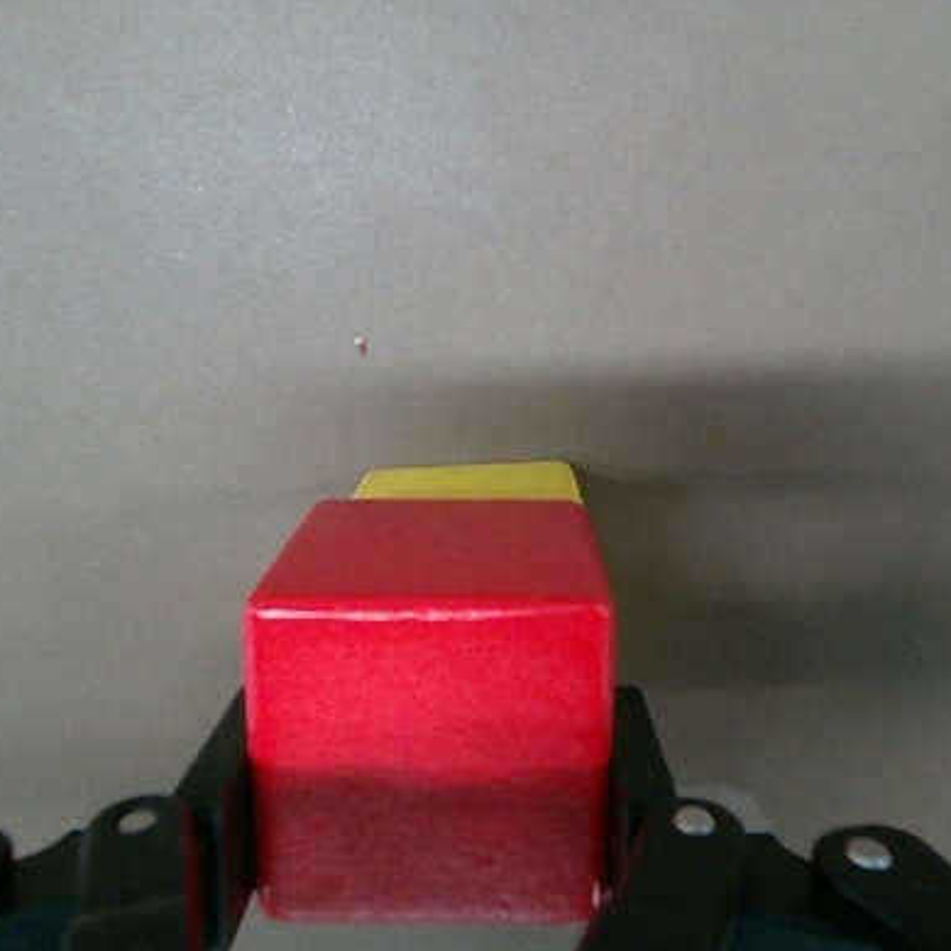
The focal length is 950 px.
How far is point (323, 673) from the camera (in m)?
0.13
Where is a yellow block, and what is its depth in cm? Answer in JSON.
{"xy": [536, 477], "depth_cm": 21.8}
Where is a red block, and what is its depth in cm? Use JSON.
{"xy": [429, 636], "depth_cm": 13.4}
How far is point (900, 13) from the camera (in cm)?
21.3
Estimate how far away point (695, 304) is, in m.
0.22
